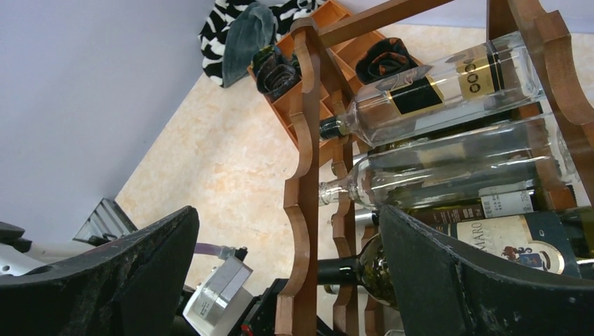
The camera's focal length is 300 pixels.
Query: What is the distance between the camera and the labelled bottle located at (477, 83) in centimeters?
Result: 30 cm.
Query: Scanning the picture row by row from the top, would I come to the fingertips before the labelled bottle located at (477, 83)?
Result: No.
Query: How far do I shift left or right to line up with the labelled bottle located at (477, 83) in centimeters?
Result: Right: 18 cm.
